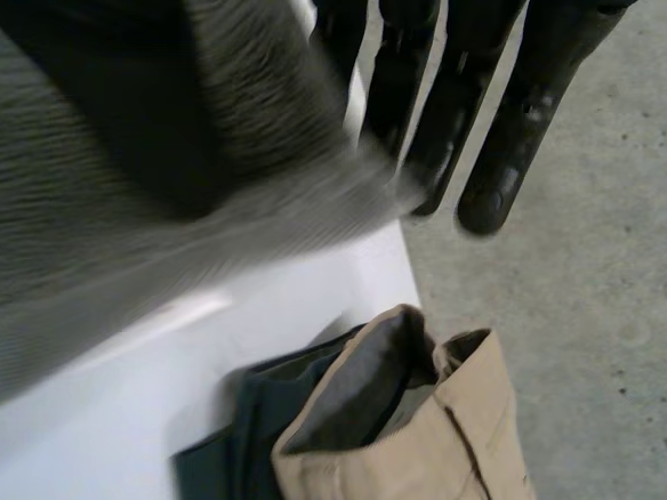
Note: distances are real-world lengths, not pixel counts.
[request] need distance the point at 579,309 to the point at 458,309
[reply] 13.9 centimeters
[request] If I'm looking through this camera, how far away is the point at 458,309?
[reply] 57.7 centimeters
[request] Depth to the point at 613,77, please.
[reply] 45.7 centimeters
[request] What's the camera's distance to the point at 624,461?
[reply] 53.8 centimeters
